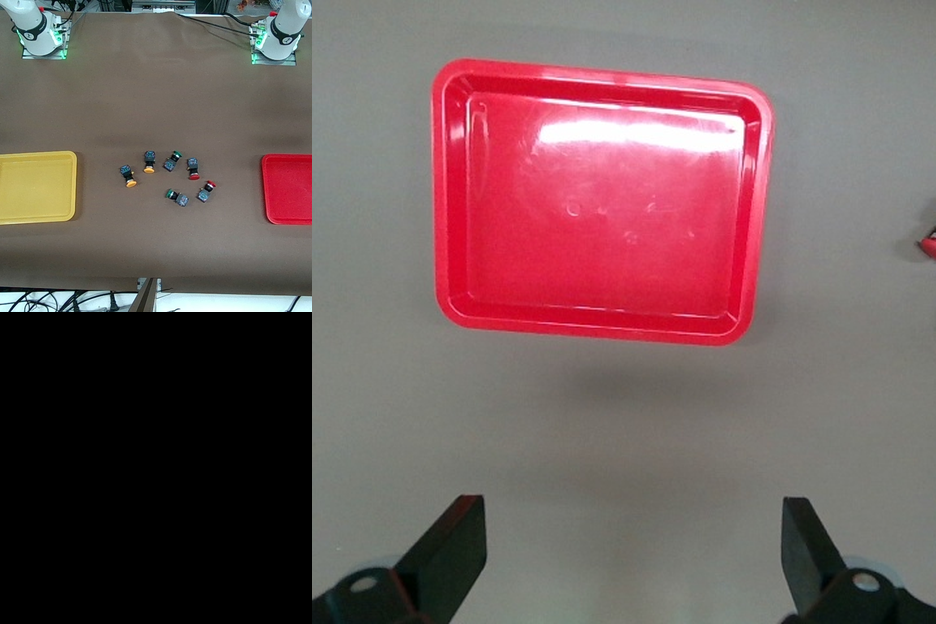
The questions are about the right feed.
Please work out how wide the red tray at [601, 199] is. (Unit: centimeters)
Just about 33.2 cm.
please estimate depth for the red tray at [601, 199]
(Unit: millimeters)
Looks like 529 mm.
